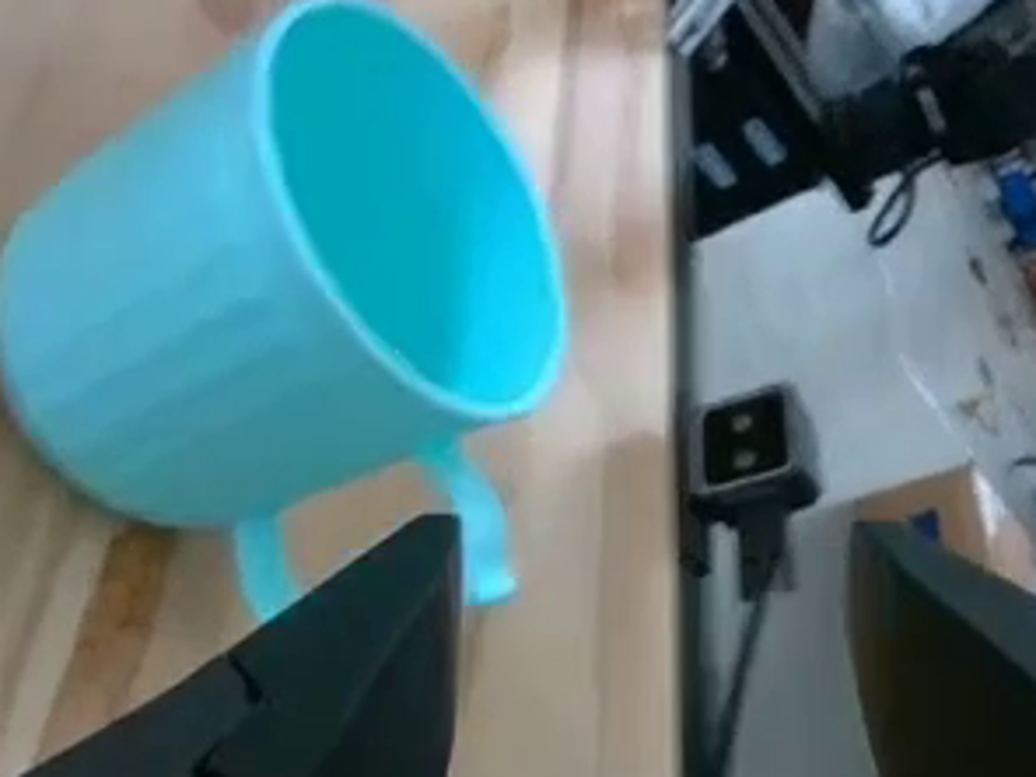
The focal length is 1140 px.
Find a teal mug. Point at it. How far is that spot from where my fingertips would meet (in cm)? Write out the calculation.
Where the fingertips would meet: pixel (675, 576), depth ≈ 11.0 cm
Teal mug: pixel (285, 264), depth ≈ 18.2 cm
Ahead = object depth - fingertip depth = 18.2 - 11.0 = 7.2 cm
Right of the fingertips ≈ -5.6 cm
Down from the fingertips ≈ -3.7 cm
Straight-line distance = √(ahead² + right² + down²) = √(7.2² + (-5.6)² + (-3.7)²) = 9.8 cm
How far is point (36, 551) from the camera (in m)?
0.227
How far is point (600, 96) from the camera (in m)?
0.565
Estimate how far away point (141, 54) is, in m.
0.304
